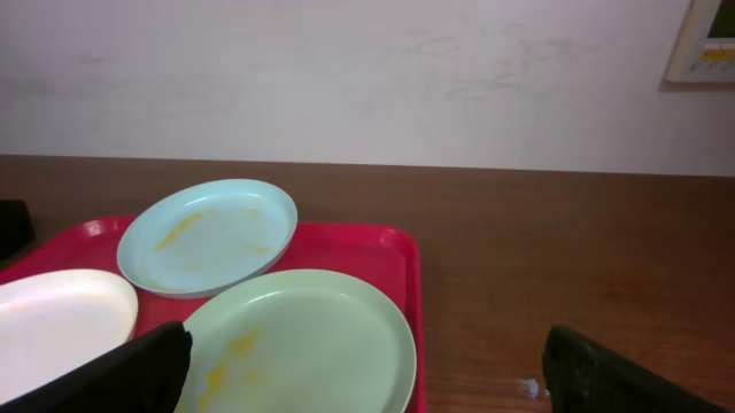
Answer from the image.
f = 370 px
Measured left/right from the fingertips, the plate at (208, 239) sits 7.1 inches to the left.
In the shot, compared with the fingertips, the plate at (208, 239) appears higher.
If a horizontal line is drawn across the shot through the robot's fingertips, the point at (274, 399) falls below it.
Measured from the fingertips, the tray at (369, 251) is 12.6 inches away.
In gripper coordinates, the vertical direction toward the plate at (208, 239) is down.
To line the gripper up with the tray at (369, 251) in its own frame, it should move 0.1 inches to the right and 5.8 inches down.
